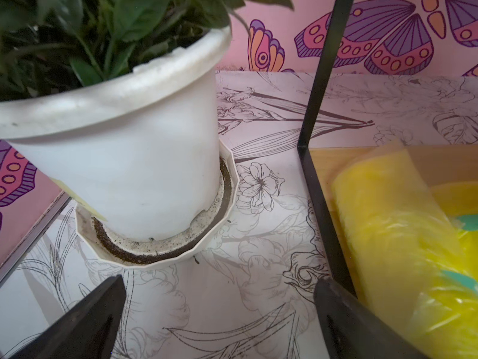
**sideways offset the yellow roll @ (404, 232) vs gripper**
105 millimeters to the right.

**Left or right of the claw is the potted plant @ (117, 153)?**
Left.

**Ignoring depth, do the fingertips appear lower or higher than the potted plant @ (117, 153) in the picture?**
Lower.

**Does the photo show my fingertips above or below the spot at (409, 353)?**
Above.

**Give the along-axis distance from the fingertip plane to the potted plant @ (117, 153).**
Approx. 25 millimeters.

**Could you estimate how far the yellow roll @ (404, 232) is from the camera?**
Approx. 115 millimeters.

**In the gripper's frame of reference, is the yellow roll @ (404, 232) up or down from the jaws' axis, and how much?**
8 millimeters up.

